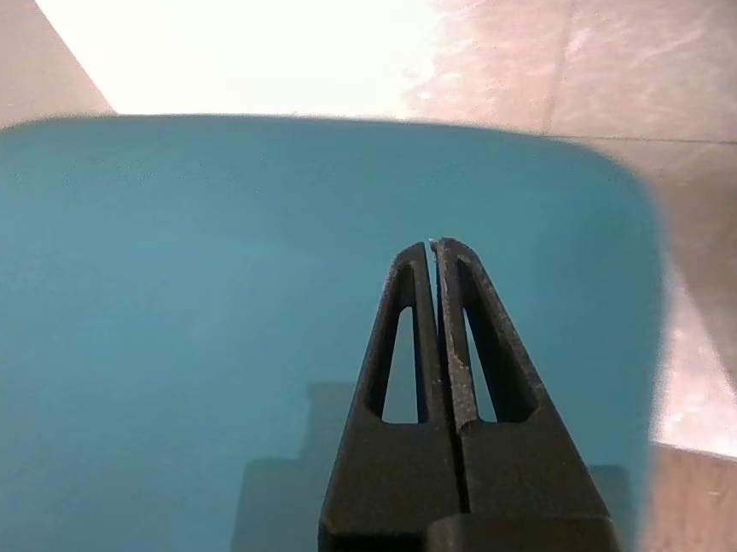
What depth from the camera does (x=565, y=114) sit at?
1114 mm

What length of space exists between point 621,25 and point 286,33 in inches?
35.20

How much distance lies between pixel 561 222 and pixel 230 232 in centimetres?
12.9

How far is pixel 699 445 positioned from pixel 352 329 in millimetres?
685

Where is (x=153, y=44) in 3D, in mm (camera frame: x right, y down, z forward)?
(-665, -717, 1732)

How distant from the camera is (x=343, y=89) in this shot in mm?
1351

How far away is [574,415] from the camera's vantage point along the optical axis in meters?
0.164

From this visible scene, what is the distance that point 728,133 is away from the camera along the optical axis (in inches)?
38.65

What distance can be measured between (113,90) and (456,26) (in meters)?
0.984

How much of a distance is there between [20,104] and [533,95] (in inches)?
43.52

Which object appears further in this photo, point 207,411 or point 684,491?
point 684,491

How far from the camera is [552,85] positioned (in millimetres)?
1179

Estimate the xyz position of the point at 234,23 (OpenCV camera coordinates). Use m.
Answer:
(-0.410, -0.775, 1.705)

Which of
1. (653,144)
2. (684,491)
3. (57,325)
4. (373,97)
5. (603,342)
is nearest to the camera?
(603,342)

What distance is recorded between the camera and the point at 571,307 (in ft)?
0.585

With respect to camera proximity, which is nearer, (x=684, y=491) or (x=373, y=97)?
(x=684, y=491)

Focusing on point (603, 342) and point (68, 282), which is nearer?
point (603, 342)

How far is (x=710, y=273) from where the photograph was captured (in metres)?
0.825

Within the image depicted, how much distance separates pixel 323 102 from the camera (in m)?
1.331

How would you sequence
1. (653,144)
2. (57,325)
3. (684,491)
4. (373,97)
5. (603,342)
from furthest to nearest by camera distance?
(373,97)
(653,144)
(684,491)
(57,325)
(603,342)

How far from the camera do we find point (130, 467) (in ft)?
0.607

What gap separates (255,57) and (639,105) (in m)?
1.007

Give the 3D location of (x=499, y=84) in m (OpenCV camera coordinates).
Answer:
(0.294, -0.429, 1.221)
